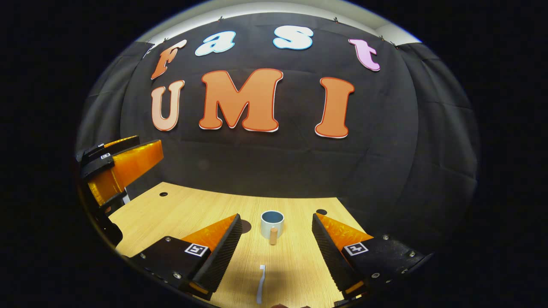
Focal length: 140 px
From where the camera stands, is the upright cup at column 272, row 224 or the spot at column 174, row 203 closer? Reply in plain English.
The upright cup at column 272, row 224, by the look of it.
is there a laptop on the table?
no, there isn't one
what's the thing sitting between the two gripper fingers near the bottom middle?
it's a cup with a handle.
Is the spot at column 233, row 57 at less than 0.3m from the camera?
No
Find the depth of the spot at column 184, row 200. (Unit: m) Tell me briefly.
Looks like 0.571m.
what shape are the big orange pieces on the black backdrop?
they're shaped like letters of the alphabet.
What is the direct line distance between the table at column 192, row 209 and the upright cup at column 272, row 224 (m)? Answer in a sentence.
My estimate is 0.395m.
